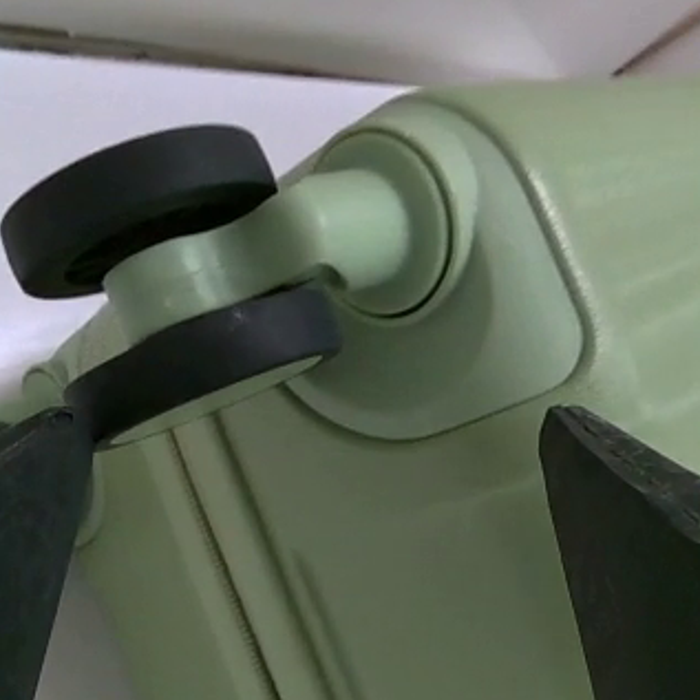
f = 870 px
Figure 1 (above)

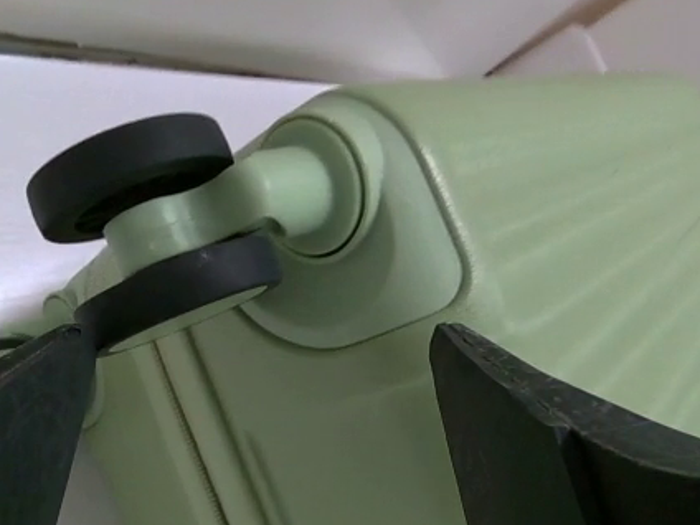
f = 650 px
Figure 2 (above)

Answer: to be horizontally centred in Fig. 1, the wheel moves right.
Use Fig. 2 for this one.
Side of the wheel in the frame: left.
